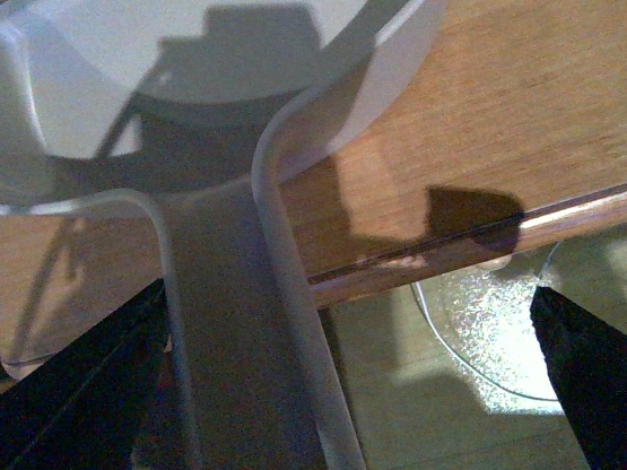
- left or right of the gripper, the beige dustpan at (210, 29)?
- left
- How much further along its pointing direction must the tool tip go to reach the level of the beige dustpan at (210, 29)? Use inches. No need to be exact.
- 5 inches
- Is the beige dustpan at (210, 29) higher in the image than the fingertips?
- yes
